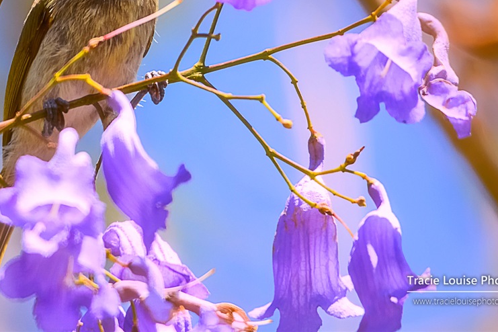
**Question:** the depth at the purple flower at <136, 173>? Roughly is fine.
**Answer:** roughly 35 cm

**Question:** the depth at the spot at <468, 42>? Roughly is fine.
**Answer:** roughly 59 cm

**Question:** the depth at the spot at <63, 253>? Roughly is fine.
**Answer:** roughly 34 cm

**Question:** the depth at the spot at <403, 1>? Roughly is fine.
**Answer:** roughly 38 cm

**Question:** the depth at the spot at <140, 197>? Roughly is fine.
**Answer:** roughly 35 cm

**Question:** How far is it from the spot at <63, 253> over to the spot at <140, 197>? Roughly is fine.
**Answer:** roughly 3 cm

